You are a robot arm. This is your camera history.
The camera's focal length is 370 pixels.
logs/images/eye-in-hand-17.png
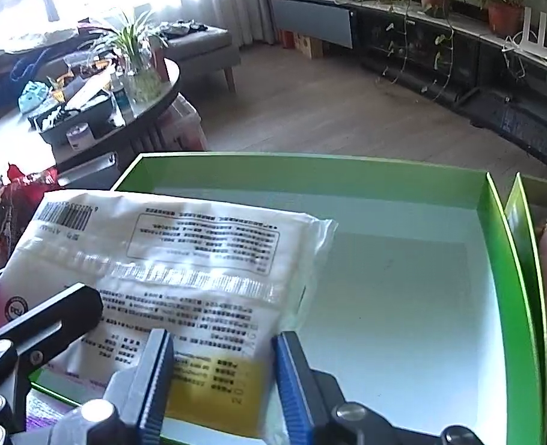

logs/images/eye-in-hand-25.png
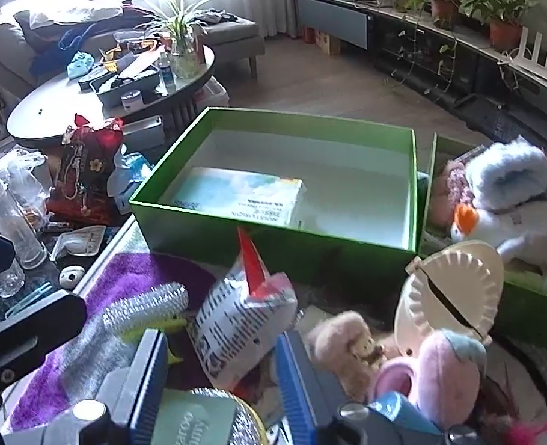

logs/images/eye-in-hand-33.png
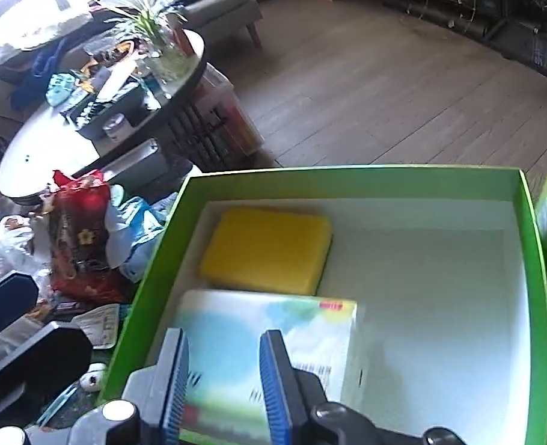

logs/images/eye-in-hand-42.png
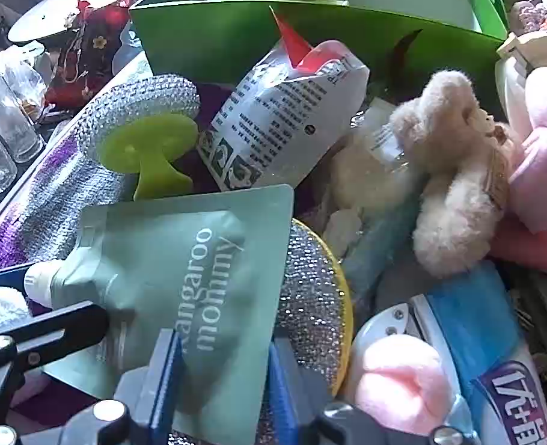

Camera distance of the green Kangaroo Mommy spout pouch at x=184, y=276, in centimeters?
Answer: 12.8
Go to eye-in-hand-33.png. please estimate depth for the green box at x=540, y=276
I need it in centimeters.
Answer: 17.4
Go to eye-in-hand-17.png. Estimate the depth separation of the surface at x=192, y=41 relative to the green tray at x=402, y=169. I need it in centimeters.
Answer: 127.6
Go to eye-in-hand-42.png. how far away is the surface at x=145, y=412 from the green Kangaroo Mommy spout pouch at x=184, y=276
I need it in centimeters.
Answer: 6.1
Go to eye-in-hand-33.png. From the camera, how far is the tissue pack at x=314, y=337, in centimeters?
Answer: 22.4
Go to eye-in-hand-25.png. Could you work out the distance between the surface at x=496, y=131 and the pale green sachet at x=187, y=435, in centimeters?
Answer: 160.8
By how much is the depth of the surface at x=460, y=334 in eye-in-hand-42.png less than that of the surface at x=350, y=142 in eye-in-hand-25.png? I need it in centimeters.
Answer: 32.3
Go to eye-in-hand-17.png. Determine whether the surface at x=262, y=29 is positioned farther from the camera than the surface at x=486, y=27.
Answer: Yes
